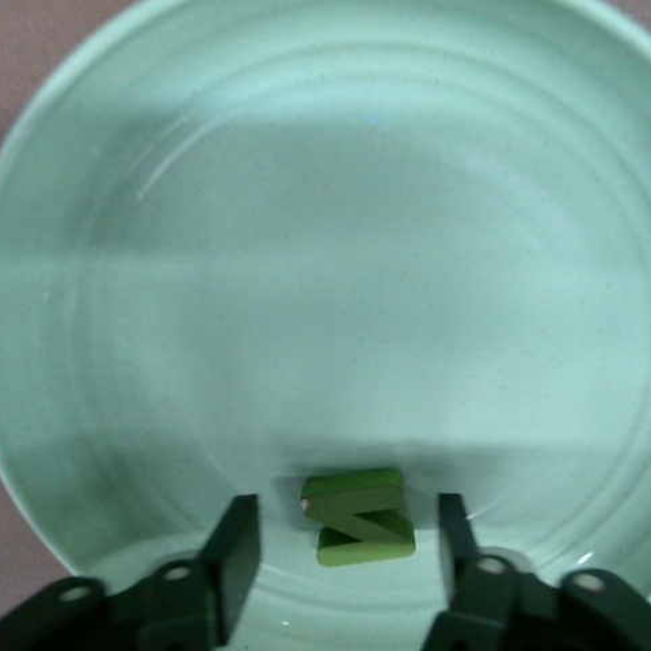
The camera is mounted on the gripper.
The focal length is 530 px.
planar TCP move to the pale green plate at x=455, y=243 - right by 2.9 centimeters, then up by 8.4 centimeters
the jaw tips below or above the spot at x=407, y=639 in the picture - above
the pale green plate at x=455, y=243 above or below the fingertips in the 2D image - above
